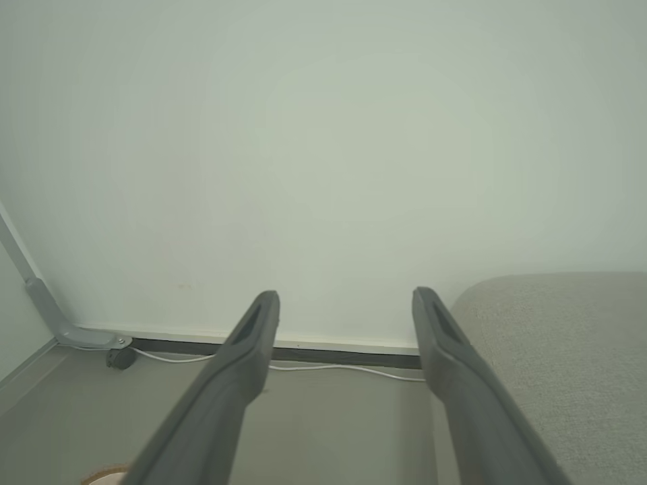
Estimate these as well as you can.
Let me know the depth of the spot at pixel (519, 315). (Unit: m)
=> 0.384 m.
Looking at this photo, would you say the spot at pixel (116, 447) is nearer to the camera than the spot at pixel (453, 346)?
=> no
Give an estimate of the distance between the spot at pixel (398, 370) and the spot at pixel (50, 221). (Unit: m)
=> About 0.874 m apart.
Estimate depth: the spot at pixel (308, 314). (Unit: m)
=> The camera is 0.765 m from the spot at pixel (308, 314).
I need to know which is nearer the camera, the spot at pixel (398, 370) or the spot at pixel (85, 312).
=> The spot at pixel (398, 370).
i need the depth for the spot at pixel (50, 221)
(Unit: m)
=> Around 0.783 m.
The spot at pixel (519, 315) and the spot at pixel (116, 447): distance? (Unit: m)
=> The distance is about 0.781 m.
